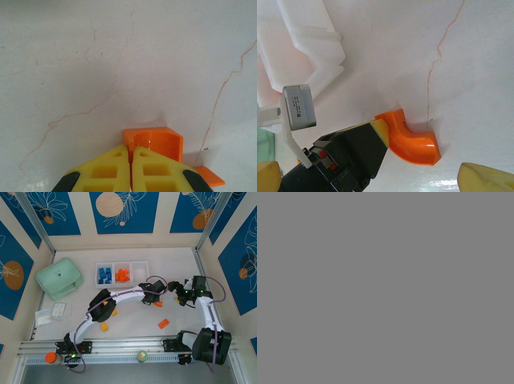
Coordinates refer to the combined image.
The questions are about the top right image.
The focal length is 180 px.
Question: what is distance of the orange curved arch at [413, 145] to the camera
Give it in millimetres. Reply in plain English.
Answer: 204 millimeters.

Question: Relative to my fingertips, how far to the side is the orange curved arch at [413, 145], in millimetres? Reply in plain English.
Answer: It's 51 millimeters right.

